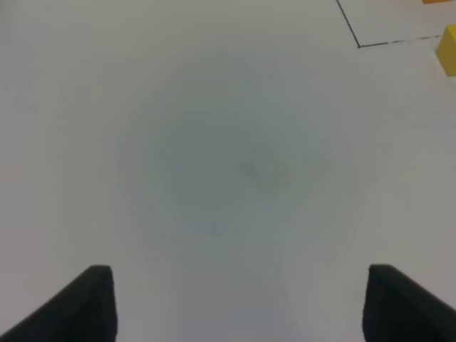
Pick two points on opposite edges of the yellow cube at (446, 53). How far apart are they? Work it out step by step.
True size ~ 5.4 cm
Endpoints: (446, 26), (446, 73)
Size in pixels = 73 - 26 = 47 px
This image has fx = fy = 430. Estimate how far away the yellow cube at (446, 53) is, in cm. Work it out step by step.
Depth = focal length * true size / size in pixels = 430 * 5.4 / 47 = 49.4 cm
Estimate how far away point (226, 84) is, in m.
0.496
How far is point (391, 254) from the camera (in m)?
0.371
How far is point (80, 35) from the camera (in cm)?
56.0
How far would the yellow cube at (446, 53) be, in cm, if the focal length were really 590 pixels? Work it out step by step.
Depth = focal length * true size / size in pixels = 590 * 5.4 / 47 = 67.8 cm
